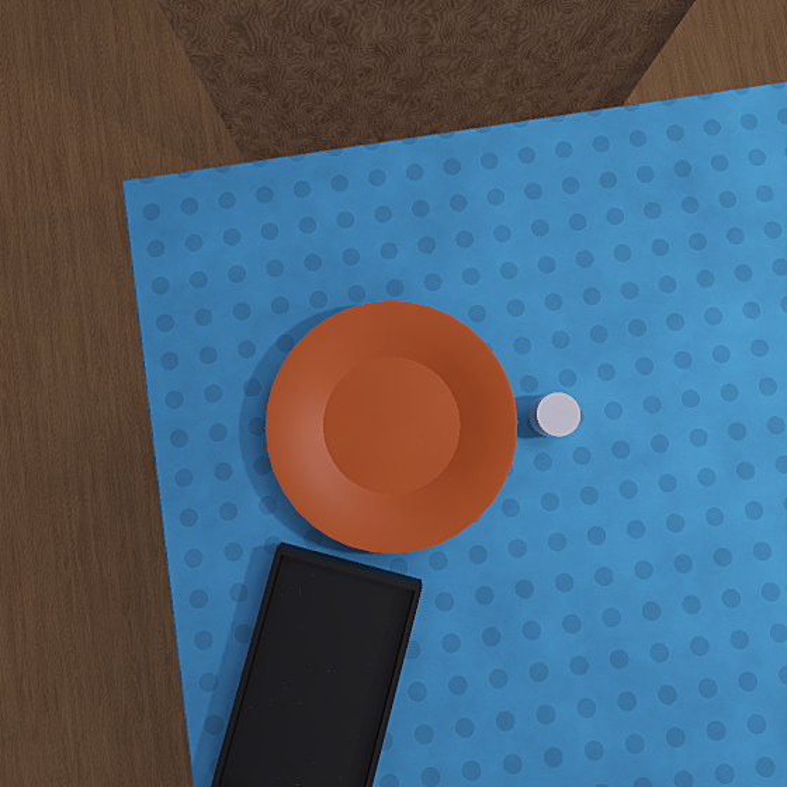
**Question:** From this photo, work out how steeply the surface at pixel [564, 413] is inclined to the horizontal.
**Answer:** 0 deg.

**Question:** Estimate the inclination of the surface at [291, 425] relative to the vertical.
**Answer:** 68 deg.

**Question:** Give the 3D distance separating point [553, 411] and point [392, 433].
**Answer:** 114 millimetres.

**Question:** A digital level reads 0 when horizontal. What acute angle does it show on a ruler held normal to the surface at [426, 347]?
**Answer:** 66 deg.

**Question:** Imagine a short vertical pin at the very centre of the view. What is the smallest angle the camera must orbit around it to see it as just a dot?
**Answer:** 5 deg.

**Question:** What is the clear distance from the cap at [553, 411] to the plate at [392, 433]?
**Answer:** 13 millimetres.

